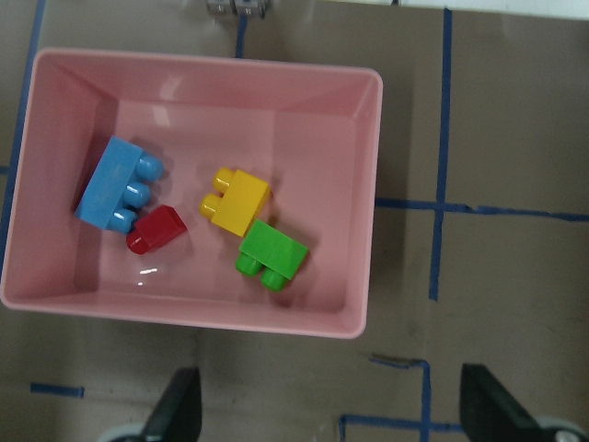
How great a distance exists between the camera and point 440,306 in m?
0.47

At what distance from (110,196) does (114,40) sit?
0.19 m

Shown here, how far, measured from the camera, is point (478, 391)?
0.430 ft

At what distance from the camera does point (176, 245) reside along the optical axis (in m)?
0.48

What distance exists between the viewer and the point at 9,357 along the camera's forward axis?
0.47 meters

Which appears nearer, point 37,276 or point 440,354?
point 37,276

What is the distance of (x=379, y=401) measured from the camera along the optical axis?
46.0 centimetres

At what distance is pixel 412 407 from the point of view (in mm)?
459

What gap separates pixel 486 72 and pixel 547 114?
0.08 m

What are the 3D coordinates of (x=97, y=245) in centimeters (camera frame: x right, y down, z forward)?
(-22.2, 2.6, 47.7)

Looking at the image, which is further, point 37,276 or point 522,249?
point 522,249

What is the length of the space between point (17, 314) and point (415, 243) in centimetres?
45.0

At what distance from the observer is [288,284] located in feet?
1.53

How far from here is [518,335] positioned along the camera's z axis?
46.2 centimetres

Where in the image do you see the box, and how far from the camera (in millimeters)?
(363, 183), 412 millimeters

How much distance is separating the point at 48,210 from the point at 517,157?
1.640 feet

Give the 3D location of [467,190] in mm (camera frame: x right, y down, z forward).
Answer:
(191, -36, 475)
